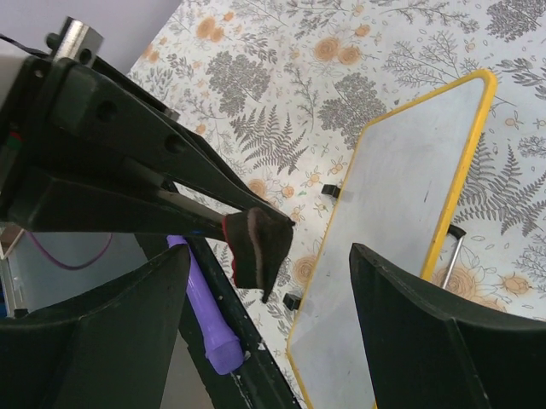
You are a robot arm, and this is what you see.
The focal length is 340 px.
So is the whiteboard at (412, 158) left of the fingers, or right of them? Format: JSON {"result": "right"}
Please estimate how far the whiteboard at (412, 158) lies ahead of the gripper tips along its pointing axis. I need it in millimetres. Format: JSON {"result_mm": 132}
